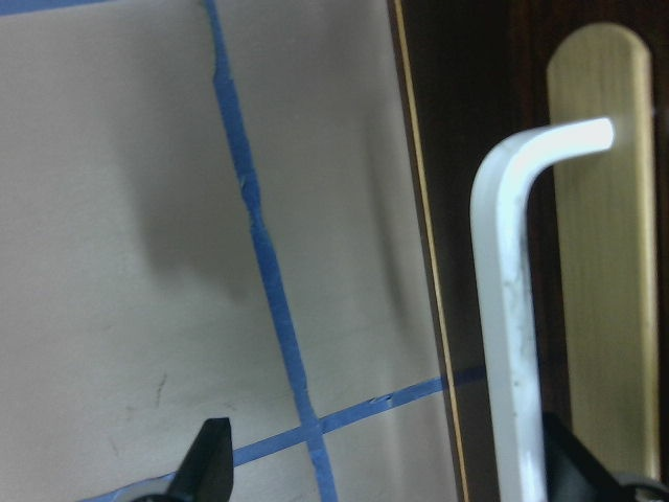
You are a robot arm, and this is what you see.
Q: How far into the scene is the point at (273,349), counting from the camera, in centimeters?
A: 26.4
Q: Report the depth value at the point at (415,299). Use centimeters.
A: 28.3
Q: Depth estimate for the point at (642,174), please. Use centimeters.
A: 12.1
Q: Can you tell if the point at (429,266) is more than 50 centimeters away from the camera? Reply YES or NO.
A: NO.
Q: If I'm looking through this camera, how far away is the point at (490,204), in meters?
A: 0.122
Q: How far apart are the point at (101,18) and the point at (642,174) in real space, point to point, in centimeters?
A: 22.3
